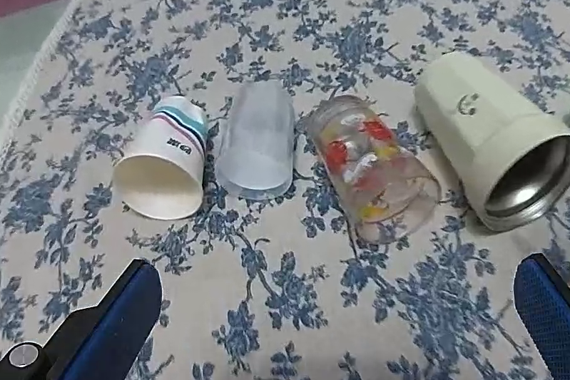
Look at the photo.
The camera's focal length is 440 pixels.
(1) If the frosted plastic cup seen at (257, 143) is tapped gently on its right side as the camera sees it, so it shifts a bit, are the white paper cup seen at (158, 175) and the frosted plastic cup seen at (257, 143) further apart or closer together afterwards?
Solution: closer together
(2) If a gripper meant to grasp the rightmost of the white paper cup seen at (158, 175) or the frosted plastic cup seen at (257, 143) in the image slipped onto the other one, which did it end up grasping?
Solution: the white paper cup
